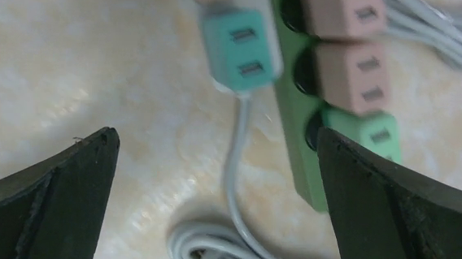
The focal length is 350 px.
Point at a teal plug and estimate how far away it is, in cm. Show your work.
Location: (236, 42)
Edge pixels: (230, 12), (246, 91)
Size in pixels = √((246 − 230)² + (91 − 12)²) = 81 px
True size ≈ 4.1 cm
Distance from the camera = focal length × true size / size in pixels = 350 × 4.1 / 81 = 17.7 cm
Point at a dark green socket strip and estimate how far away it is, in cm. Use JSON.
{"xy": [301, 105], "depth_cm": 24.5}
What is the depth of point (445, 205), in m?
0.067
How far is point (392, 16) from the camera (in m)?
0.236
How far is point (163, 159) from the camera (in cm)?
25.9
